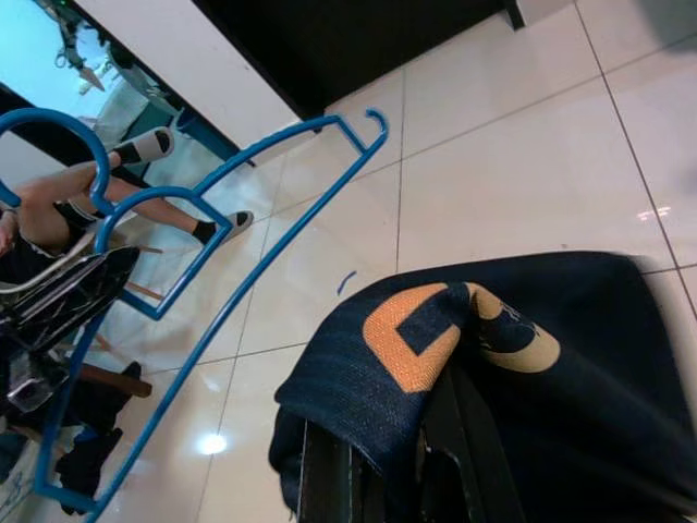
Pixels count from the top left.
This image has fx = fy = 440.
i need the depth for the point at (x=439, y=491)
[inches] 2.6 inches
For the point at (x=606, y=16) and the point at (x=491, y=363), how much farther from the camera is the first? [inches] 40.1 inches
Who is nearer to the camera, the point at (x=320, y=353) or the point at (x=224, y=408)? the point at (x=320, y=353)
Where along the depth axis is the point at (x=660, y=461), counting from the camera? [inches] 4.1 inches
